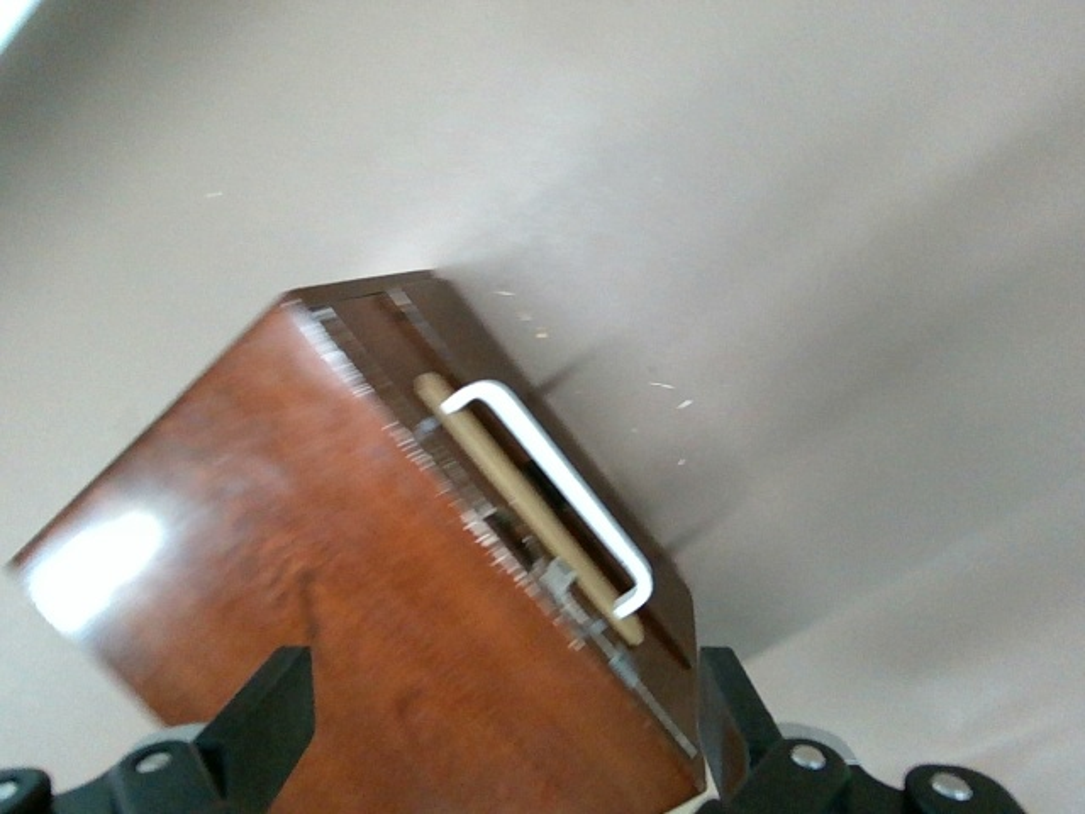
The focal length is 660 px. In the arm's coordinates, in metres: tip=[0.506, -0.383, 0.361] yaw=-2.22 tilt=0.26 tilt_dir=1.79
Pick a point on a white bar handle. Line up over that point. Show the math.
White bar handle: pixel (487, 390)
Going straight down, the gripper lands at: (614, 361)
Offset right in the image ≈ -0.059 m
Offset up in the image ≈ 0.015 m (measured in the arm's xy plane; from this camera angle, the point appears below the landing spot)
Image right, in the arm's axes = (cos(yaw), sin(yaw)) = (cos(-2.22), sin(-2.22)) = (-0.605, -0.797)
Image up, in the arm's axes = (-sin(yaw), cos(yaw)) = (0.797, -0.605)
Move = offset right × image right + offset up × image up = -0.059 × (-0.605, -0.797) + 0.015 × (0.797, -0.605) = (0.048, 0.038) m
New position = tip + move = (0.506, -0.383) + (0.048, 0.038) = (0.554, -0.345) m
Distance to move = √(0.048² + 0.038²) = 0.061 m
Lined up already (within 0.02 m)? 0.061 ≥ 0.02, so no
